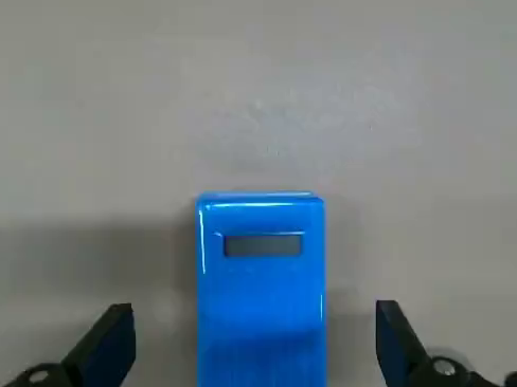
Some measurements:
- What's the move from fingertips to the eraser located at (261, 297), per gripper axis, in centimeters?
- right: 0.1 centimeters, then up: 0.1 centimeters, then forward: 0.4 centimeters
